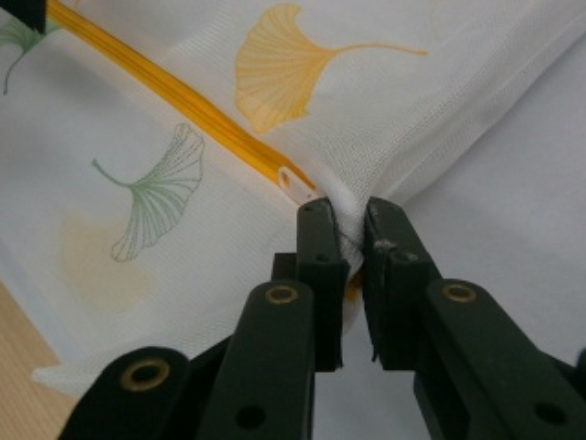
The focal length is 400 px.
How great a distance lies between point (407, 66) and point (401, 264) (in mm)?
95

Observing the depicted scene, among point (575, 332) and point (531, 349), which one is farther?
point (575, 332)

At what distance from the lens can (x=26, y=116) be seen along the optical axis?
0.680 feet

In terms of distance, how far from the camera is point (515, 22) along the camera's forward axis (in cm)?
12.3

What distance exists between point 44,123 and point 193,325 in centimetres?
13.6

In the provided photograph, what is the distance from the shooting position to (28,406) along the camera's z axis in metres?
0.157

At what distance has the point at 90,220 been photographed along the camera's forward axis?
174mm

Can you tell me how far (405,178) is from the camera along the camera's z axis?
114 millimetres

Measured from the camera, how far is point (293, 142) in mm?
136

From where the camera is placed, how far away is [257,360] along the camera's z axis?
56mm

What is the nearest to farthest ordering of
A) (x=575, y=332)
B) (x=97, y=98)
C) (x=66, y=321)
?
(x=575, y=332) → (x=66, y=321) → (x=97, y=98)

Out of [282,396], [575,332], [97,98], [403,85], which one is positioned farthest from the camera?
[97,98]

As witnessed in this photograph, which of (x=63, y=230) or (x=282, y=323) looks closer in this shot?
(x=282, y=323)

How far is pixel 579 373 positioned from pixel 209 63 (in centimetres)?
17.1

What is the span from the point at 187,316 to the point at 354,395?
0.203 feet

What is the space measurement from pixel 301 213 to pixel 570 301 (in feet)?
0.277

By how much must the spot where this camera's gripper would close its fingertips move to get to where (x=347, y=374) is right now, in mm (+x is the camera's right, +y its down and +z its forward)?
(-1, 42, 11)

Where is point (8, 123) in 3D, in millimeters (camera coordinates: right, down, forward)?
(-142, -48, 210)

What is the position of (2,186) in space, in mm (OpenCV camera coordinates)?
(-136, -16, 197)

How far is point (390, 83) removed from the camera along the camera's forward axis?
5.49 inches

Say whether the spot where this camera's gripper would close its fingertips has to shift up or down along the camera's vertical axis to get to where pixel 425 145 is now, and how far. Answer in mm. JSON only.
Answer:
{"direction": "up", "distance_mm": 28}

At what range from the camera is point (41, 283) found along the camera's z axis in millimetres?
172

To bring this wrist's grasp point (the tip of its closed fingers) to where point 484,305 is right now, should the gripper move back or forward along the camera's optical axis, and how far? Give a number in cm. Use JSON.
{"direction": "back", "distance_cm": 4.7}

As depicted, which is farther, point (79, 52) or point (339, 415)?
point (79, 52)

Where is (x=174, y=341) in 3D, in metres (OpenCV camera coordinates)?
(-0.039, 0.041, 0.137)

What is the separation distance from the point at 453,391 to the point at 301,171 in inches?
3.02

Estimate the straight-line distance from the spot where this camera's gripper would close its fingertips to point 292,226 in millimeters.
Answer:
33
